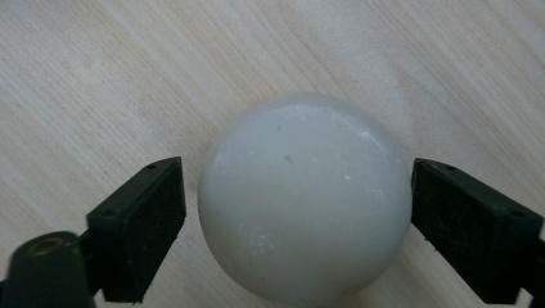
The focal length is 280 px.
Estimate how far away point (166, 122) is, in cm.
11.5
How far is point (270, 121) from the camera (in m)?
0.077
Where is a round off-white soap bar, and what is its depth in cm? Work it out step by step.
Location: (305, 182)
Opposite edges: (230, 126), (378, 274)
Apparent size = sqrt((378 - 230)^2 + (274 - 126)^2) = 209 px
Physical size: about 6.0 cm
Distance = focal length * physical size / apparent size = 280 * 6.0 / 209 = 8.0 cm
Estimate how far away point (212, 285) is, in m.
0.120
